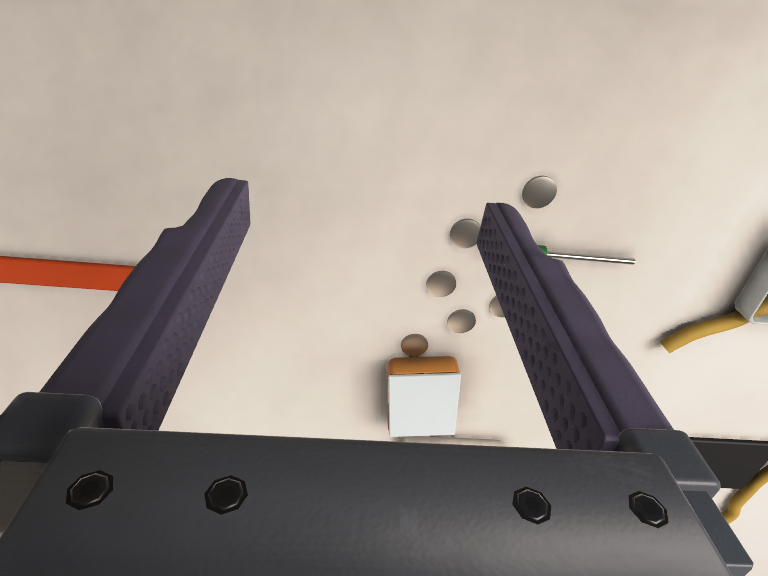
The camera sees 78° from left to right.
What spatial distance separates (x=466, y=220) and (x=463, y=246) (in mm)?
27

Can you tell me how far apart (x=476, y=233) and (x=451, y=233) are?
0.077 feet

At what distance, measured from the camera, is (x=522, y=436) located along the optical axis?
613mm

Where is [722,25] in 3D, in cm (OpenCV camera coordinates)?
(25.2, -19.6, 35.2)

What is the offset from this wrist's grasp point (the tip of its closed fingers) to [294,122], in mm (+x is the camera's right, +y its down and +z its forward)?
(-67, -108, 217)

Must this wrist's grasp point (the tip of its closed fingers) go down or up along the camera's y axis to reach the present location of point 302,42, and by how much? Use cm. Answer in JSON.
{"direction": "up", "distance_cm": 15.6}

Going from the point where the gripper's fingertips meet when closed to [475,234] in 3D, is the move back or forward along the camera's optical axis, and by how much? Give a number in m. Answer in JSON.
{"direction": "forward", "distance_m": 0.275}

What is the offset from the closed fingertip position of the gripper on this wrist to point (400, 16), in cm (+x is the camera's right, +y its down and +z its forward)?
(1.8, -17.1, 17.7)

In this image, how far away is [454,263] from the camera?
46.2 centimetres

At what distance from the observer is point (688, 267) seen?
1.551 ft

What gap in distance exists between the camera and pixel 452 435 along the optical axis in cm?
60.7

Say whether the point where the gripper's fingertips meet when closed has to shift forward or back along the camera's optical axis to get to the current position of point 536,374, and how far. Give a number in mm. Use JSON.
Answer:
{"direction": "back", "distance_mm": 53}

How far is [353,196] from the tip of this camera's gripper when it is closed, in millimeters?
261

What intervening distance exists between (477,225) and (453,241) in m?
0.027

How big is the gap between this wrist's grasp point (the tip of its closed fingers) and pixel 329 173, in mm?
255

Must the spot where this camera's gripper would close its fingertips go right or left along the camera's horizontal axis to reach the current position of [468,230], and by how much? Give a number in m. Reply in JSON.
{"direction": "right", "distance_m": 0.084}

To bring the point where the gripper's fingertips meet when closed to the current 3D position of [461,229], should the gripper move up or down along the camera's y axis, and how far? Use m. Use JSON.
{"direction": "up", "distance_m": 0.028}

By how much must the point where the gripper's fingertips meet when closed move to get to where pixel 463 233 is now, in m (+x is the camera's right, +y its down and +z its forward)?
(0.080, -0.024, 0.274)

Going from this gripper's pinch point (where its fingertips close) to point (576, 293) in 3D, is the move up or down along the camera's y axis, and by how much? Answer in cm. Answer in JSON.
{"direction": "down", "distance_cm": 2.8}

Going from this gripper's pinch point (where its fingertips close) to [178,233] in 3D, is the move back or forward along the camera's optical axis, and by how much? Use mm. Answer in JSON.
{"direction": "back", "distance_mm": 44}
